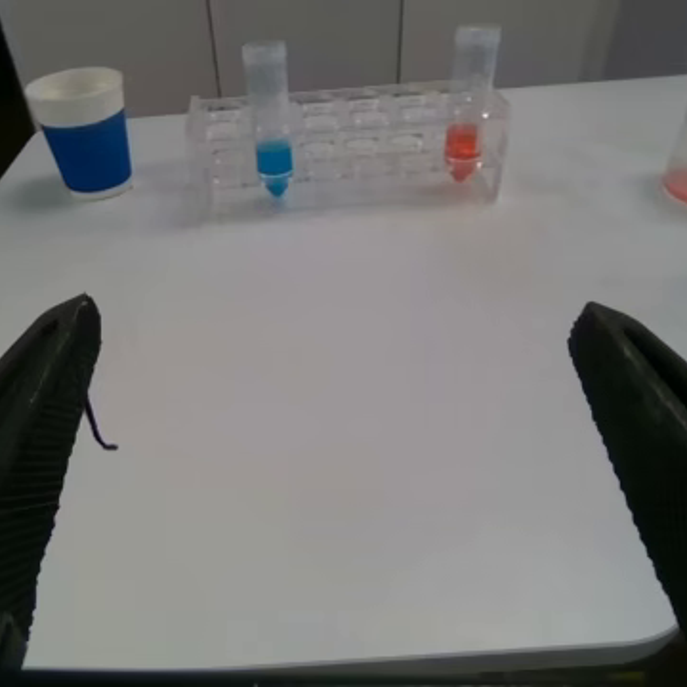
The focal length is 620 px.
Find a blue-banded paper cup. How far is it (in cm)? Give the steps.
Position in the image: (73, 96)
Opposite edges: (71, 69), (85, 198)
Size in the image = √((85 − 71)² + (198 − 69)²) = 130 px
Actual size ≈ 10.7 cm
Distance from the camera = focal length × actual size ÷ size in the image = 620 × 10.7 ÷ 130 = 51.0 cm
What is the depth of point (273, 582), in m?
0.258
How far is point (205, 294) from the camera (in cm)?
41.3
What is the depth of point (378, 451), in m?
0.305
